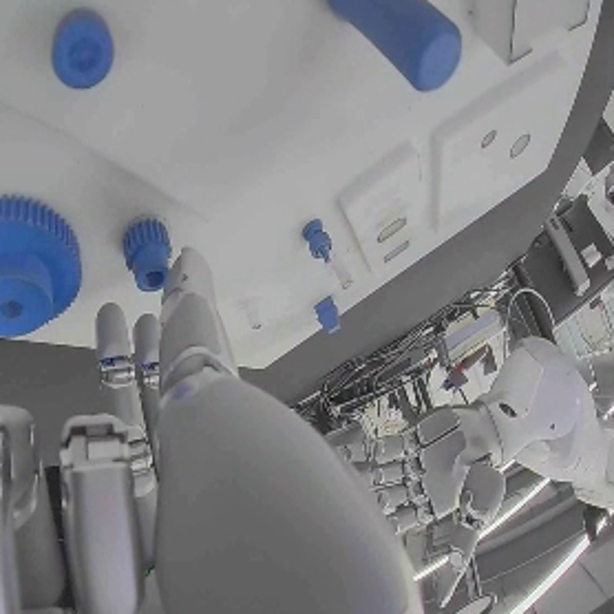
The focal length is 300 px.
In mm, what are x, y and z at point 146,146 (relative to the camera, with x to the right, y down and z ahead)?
(-49, -44, 85)

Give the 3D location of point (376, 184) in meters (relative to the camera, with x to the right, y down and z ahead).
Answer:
(0.041, -0.057, 0.171)

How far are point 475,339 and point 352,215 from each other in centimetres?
89.7

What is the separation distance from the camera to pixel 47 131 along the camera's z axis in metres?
0.07

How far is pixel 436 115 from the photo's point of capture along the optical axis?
15.9 centimetres

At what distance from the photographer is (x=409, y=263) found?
0.32m

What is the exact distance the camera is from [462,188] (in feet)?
0.73

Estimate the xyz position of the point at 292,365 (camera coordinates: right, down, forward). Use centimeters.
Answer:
(-2.0, 6.8, 43.3)

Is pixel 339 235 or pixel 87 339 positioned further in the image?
pixel 339 235

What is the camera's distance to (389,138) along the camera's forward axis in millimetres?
158

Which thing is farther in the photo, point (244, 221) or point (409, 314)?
point (409, 314)

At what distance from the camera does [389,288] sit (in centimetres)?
36.6

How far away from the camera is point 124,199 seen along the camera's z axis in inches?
4.09

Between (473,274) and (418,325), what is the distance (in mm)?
168

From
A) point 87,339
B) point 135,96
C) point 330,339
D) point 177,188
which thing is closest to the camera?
point 135,96

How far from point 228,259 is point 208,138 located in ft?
0.26

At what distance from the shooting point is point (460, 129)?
0.539ft

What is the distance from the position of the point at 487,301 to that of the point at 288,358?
59.5cm

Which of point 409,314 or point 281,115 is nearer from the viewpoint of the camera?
point 281,115

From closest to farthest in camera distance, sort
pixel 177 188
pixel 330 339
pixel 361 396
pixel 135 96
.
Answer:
1. pixel 135 96
2. pixel 177 188
3. pixel 330 339
4. pixel 361 396

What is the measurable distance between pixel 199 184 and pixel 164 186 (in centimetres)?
1.4

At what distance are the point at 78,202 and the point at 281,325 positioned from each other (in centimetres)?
21.4

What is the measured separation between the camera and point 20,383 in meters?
0.14
